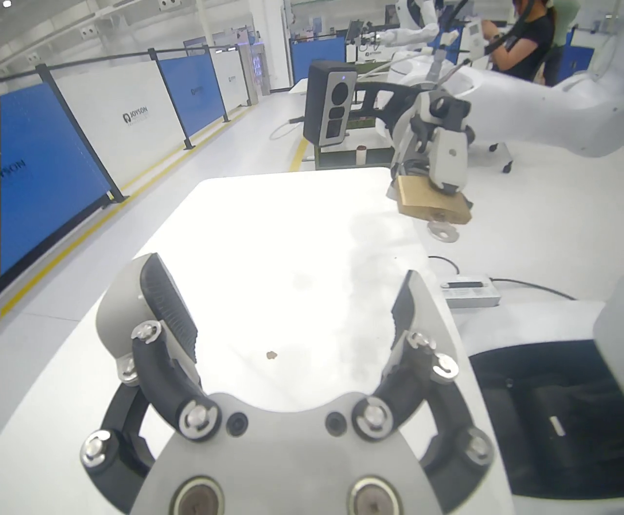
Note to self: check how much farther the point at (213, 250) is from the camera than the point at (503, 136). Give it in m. About 0.18 m.
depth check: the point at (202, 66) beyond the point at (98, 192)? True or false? True.
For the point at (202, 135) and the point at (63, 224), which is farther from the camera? The point at (202, 135).
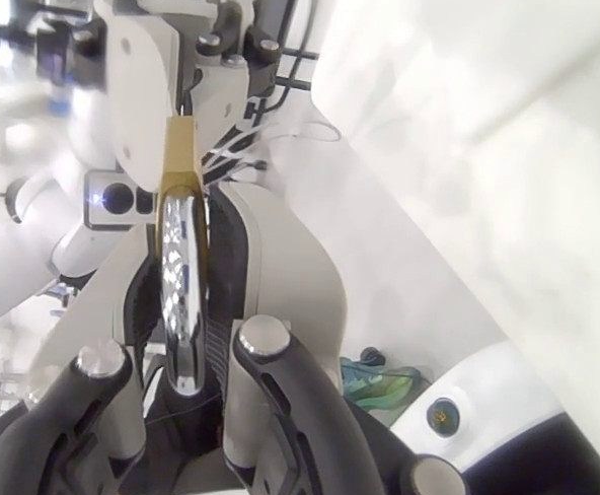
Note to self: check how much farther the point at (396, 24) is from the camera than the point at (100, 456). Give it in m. About 0.35 m.
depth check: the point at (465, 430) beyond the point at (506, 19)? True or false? True.
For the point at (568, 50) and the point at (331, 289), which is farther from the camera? The point at (568, 50).
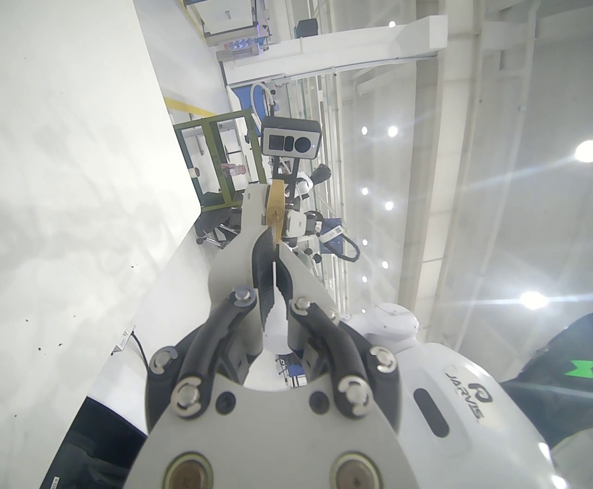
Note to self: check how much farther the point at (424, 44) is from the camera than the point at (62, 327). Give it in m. About 2.64 m.
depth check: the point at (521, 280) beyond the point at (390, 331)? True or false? True.
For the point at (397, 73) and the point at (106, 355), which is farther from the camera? The point at (397, 73).
